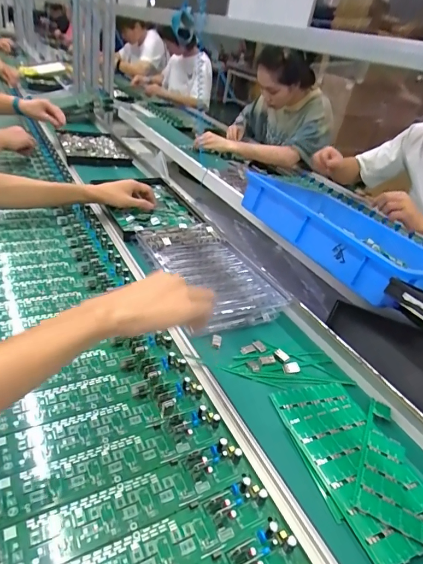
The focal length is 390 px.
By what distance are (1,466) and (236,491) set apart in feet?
0.772

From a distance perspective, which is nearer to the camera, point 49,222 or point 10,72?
point 49,222

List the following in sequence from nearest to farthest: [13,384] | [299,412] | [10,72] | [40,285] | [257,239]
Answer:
[13,384]
[299,412]
[40,285]
[257,239]
[10,72]

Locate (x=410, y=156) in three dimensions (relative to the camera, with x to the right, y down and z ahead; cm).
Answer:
(59.2, -37.3, 114.7)

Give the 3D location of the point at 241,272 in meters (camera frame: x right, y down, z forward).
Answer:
(0.054, -0.017, 0.699)

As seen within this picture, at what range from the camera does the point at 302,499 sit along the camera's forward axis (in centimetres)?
39.8

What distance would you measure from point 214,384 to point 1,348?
26.2 centimetres

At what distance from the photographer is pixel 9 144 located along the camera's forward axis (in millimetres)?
1059

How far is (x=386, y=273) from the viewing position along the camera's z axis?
1.958ft

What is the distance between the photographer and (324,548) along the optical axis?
0.361 meters

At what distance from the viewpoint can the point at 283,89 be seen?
1.380 m

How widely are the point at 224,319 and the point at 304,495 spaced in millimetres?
250

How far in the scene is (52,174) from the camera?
100.4cm

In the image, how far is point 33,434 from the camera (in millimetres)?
414

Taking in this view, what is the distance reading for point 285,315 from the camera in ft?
2.043

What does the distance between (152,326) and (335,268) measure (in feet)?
1.340

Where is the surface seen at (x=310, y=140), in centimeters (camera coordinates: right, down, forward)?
(37.7, -53.9, 146.5)

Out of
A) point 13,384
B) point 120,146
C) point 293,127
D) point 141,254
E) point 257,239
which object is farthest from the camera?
point 293,127

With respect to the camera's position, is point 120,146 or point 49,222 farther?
point 120,146

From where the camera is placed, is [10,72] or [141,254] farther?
[10,72]

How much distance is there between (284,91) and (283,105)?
0.380 feet

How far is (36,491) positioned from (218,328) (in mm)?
303

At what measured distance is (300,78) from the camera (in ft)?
4.475
